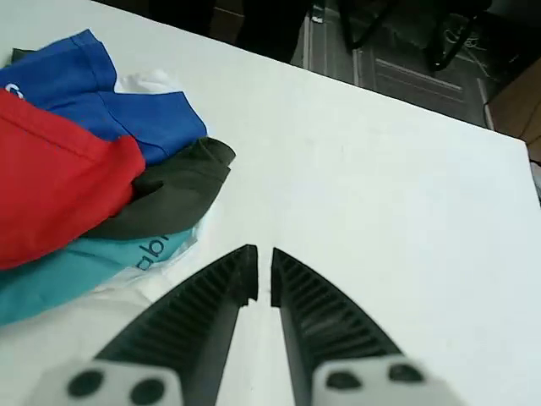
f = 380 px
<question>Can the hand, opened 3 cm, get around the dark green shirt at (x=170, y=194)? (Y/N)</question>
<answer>N</answer>
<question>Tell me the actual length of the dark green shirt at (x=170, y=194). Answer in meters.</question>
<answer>approximately 0.111 m</answer>
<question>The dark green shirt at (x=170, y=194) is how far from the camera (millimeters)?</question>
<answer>approximately 280 mm</answer>
